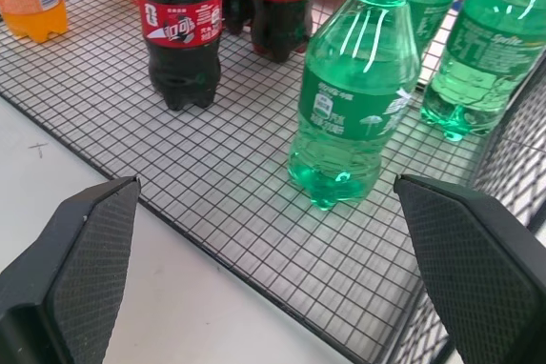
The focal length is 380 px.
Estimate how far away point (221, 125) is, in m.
0.32
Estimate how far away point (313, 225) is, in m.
0.26
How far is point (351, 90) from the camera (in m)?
0.19
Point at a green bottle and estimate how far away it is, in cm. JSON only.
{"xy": [355, 97], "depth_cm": 19.5}
